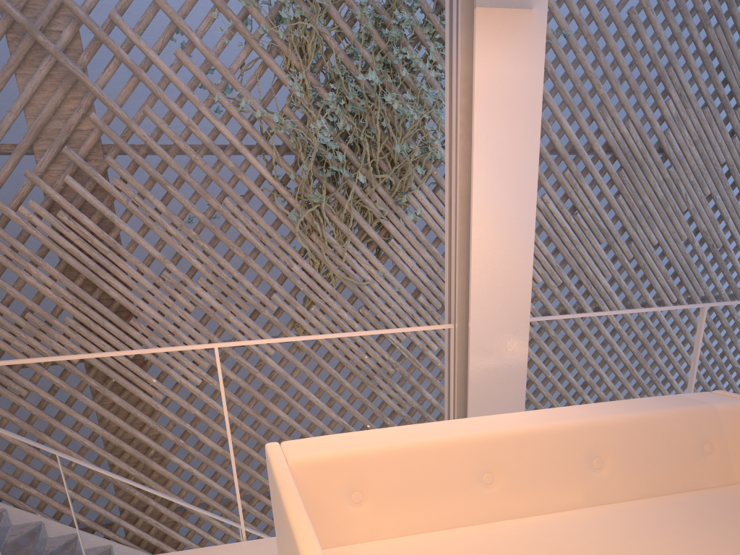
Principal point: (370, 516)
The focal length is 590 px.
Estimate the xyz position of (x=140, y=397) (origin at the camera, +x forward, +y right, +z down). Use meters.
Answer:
(2.63, -1.01, -0.53)

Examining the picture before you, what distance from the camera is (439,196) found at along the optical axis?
2.77 m

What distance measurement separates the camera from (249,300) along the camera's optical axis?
2638mm

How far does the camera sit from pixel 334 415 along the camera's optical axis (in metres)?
2.97

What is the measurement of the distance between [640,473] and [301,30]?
7.62 ft

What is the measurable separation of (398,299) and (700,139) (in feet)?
6.18

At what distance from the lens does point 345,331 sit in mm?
2843

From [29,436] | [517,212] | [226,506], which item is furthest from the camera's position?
[29,436]

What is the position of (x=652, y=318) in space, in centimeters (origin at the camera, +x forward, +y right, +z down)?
(352, 167, -117)

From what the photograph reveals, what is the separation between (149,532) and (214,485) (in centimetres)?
41

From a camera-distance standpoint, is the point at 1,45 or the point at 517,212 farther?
the point at 1,45

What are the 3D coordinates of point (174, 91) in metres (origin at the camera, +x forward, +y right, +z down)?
(3.46, -1.14, -2.48)

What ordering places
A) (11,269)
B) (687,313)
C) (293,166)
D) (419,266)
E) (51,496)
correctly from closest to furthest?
(11,269) → (293,166) → (51,496) → (419,266) → (687,313)

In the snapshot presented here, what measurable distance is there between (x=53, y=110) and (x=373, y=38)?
130 centimetres

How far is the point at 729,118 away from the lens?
3.17 meters

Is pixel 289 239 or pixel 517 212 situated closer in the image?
pixel 517 212

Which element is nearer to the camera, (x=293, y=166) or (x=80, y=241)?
(x=80, y=241)

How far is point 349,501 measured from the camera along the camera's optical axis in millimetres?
1015

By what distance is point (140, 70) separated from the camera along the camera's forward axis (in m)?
2.21

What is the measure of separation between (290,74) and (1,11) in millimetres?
1018

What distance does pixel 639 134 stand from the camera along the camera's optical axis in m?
3.01

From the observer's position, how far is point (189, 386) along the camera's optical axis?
2.68m

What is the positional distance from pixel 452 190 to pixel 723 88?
9.21ft
